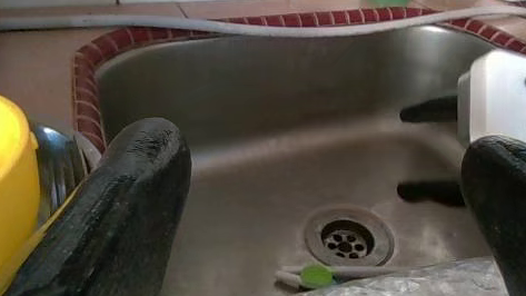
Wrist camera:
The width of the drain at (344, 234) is 9 cm.
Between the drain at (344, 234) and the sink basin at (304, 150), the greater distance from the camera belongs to the sink basin.
